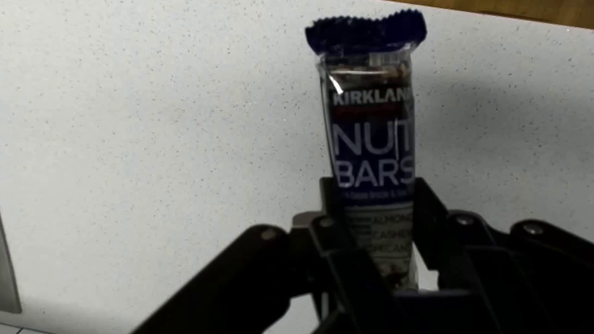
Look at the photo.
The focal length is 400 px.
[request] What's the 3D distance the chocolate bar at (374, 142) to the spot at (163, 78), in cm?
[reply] 42 centimetres
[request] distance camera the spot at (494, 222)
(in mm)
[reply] 513 millimetres
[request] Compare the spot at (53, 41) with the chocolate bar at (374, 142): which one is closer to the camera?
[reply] the chocolate bar at (374, 142)
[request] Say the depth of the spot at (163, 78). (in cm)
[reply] 50 centimetres
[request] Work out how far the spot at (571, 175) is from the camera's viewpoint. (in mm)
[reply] 471 millimetres
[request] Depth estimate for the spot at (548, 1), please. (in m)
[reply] 0.95 metres
